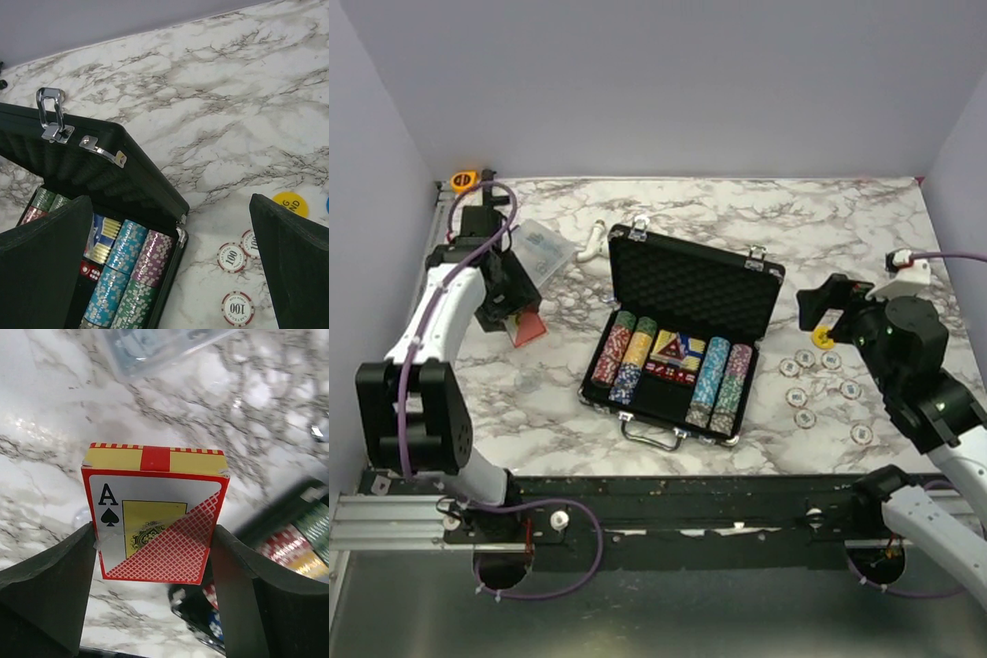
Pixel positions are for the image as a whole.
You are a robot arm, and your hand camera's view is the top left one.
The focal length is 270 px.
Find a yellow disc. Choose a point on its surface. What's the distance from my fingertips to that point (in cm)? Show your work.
Where the fingertips would meet: at (170, 201), depth ≈ 14.9 cm
Yellow disc: at (291, 203), depth ≈ 36.7 cm
Forward = object depth − fingertip depth = 36.7 − 14.9 = 21.8 cm
Right of the fingertips ≈ 15.6 cm
Down from the fingertips ≈ 3.1 cm
Distance = √(forward² + right² + down²) = √(21.8² + 15.6² + 3.1²) = 27.0 cm
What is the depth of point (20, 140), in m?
0.26
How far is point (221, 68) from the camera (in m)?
0.51
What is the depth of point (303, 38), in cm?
48.0
